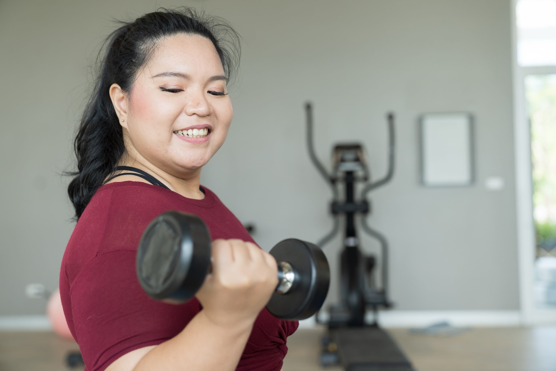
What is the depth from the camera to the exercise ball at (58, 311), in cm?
276.6
